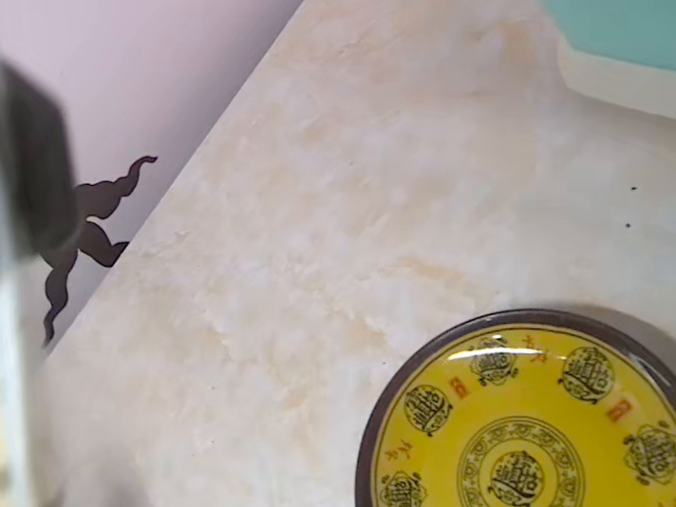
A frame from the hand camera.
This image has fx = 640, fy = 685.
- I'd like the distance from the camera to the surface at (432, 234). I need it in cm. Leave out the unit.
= 43.4
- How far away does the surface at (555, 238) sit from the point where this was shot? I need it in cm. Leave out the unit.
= 38.2
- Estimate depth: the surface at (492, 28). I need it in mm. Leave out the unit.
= 506
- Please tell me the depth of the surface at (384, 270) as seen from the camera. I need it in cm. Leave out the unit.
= 44.1
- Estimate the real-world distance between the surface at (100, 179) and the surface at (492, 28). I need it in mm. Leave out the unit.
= 438
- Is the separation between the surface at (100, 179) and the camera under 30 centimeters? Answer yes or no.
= No.
